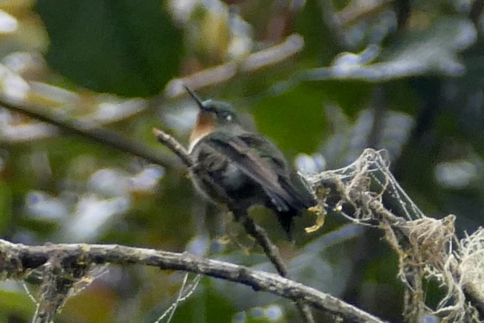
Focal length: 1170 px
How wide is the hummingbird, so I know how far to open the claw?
41 mm.
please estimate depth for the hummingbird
571 mm.
